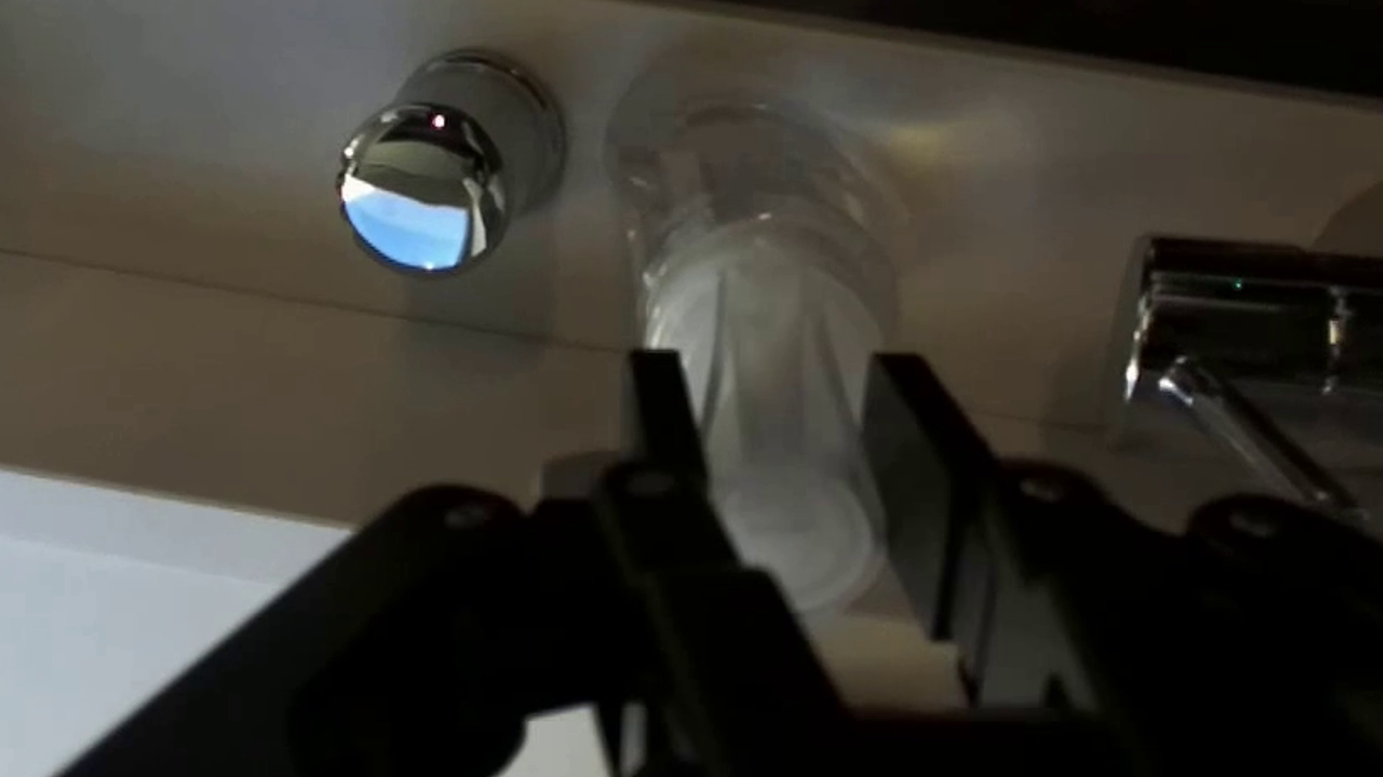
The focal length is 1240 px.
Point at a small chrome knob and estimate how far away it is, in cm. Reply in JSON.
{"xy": [451, 161], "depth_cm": 27.2}
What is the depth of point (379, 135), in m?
0.273
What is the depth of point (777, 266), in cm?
19.8
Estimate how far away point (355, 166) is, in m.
0.275
